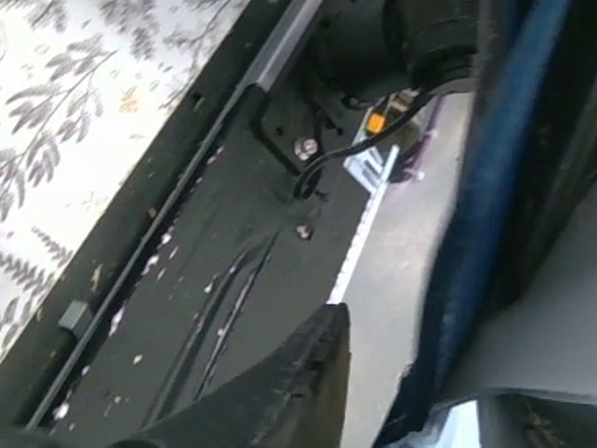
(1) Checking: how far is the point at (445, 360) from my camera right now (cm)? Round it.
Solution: 12
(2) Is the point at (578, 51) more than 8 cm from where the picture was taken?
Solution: yes
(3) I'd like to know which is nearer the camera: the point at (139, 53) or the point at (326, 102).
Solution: point at (139, 53)
